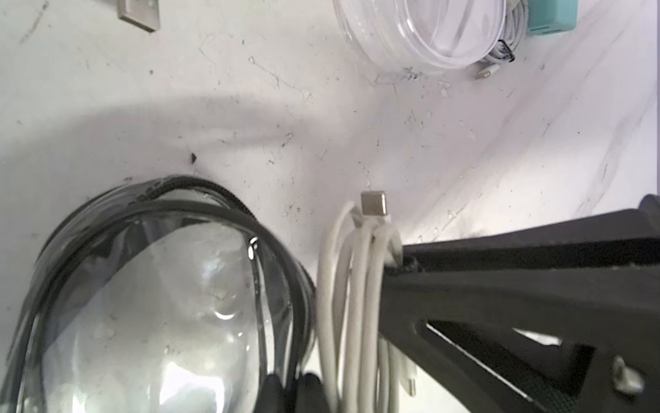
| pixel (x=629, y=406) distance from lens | 10.4 cm |
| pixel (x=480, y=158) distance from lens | 26.2 cm |
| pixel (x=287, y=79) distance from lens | 16.2 cm |
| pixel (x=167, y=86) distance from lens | 13.1 cm |
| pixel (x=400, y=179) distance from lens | 21.4 cm |
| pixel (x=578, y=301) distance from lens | 10.4 cm |
